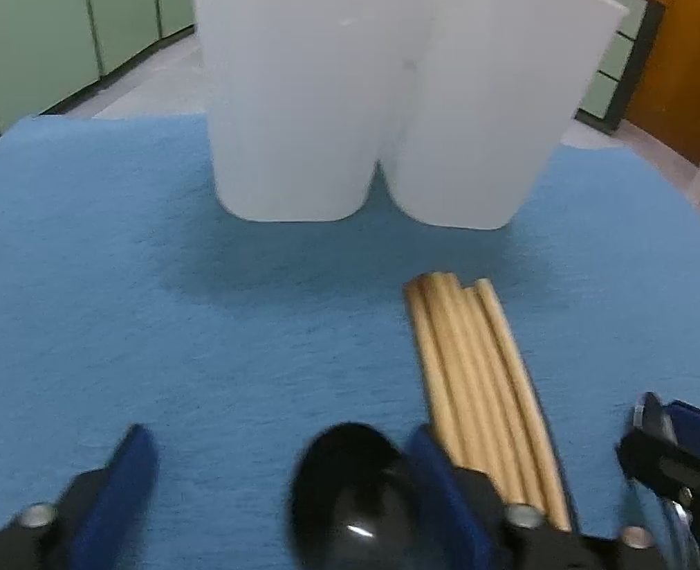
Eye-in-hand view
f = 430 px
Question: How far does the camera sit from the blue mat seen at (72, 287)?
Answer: 14.2 centimeters

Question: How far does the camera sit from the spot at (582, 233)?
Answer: 21.8 centimeters

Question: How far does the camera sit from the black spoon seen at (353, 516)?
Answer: 9.7 centimeters

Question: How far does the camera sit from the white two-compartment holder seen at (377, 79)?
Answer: 12.8 centimeters

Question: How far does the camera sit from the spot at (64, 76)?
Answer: 110.7 centimeters

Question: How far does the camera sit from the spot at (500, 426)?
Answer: 12.9 centimeters

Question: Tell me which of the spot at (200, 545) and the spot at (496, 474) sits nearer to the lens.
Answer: The spot at (200, 545)

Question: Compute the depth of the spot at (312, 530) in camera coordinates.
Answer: 9.6 centimeters

